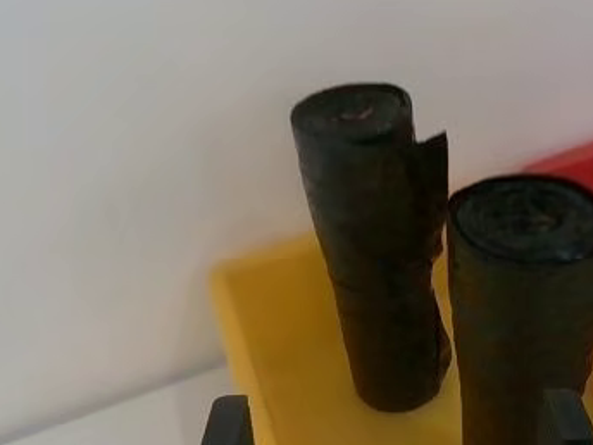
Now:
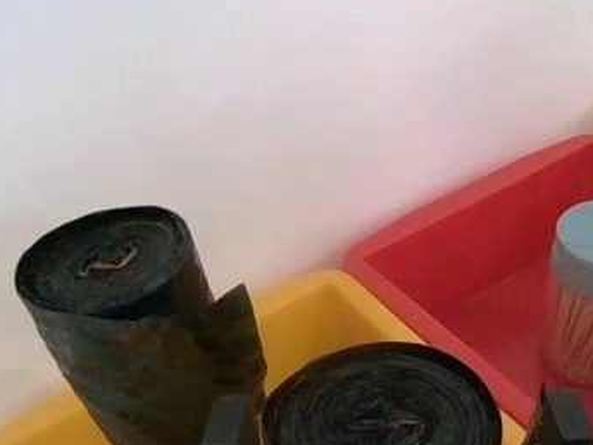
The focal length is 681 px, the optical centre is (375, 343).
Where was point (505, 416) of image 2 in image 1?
out of view
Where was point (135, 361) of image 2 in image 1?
[361, 181]
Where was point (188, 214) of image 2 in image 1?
hidden
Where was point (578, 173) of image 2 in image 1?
out of view
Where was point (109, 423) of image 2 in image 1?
[331, 235]
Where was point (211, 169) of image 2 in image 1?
[425, 79]
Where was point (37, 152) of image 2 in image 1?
[306, 46]
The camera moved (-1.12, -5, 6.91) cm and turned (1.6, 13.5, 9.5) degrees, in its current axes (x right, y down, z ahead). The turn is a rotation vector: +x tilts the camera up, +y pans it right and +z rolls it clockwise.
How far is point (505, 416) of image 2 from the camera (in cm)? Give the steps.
In image 1: out of view, so can't triangulate
Depth by eye ≈ 25.1 cm
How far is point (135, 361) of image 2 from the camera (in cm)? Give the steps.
In image 1: (361, 181)
Lens distortion: small
With the camera's turn undone = (361, 181) rotated by (-1.6, -13.5, -9.5) degrees = (172, 213)
Disparity in y = 213 - 361 = -148 px
Pixels from centre = 213 - 343 = -130 px
Depth = (focal length · move down - pixels from centre · move ahead) / disparity = (681 · (-5) - (-130) · 6.91) / (-148) = (-3405 - (-898.3)) / (-148) = -2506.7 / (-148) = 16.9 cm
